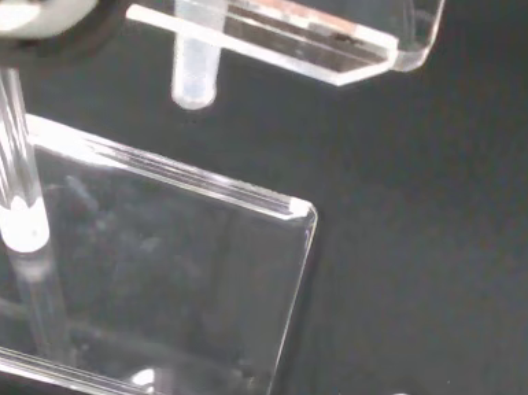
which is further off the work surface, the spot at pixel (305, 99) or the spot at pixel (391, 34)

It's the spot at pixel (391, 34).

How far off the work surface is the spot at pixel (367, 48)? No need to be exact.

It's 18 centimeters up.

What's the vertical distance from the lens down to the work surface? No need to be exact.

It's 29 centimeters up.

